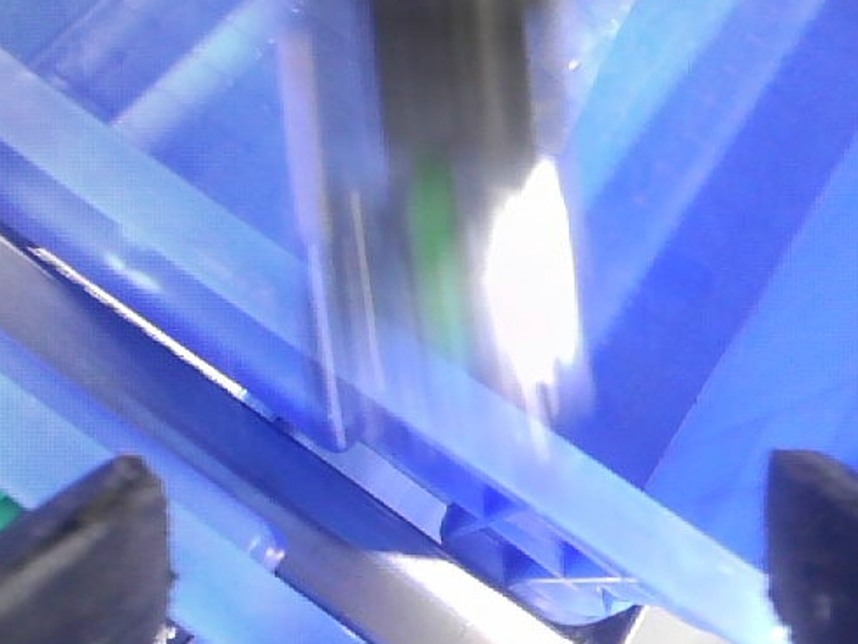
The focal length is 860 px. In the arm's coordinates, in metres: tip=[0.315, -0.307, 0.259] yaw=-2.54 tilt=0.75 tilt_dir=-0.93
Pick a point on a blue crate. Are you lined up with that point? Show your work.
Blue crate: at (788, 170)
Spot straight below the gripper: (463, 635)
Gap right in the picture ≈ 0.146 m
Gap up in the picture ≈ 0.205 m
Picture right, in the arm's axes = (cos(yaw), sin(yaw)) = (cos(-2.54), sin(-2.54)) = (-0.824, -0.566)
Picture up, in the arm's axes = (-sin(yaw), cos(yaw)) = (0.566, -0.824)
Move = gap right × picture right + gap up × picture up = 0.146 × (-0.824, -0.566) + 0.205 × (0.566, -0.824) = (-0.004, -0.252) m
Goal = tip + move = (0.315, -0.307) + (-0.004, -0.252) = (0.311, -0.559) m
Length of the move = √((-0.004)² + (-0.252)²) = 0.252 m
Lined up (within 0.02 m)? 0.252 ≥ 0.02, so no
